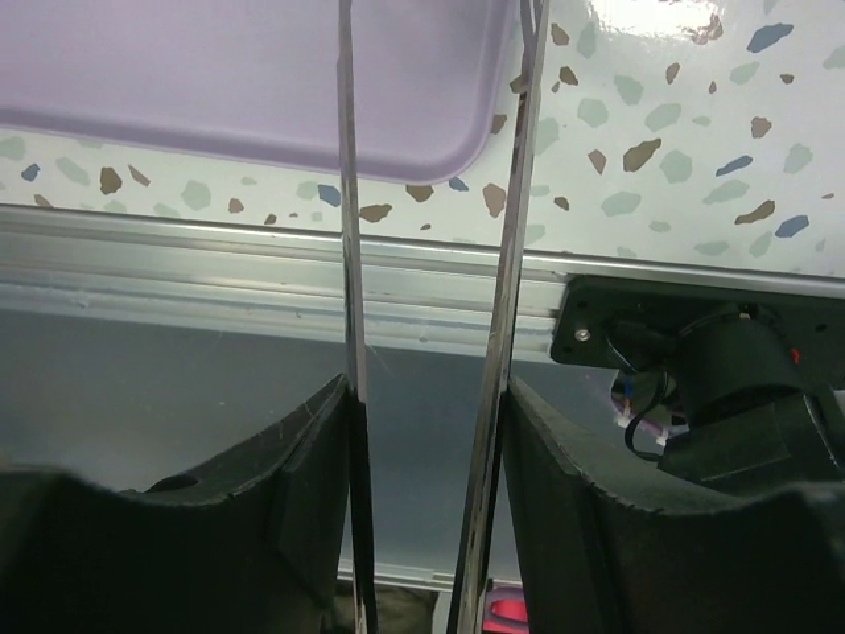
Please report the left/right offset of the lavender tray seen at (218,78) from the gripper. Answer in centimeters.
left: 10.0 centimetres
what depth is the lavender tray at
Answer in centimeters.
approximately 24.2 centimetres
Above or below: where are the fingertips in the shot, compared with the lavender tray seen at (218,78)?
below
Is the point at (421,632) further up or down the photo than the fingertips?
down
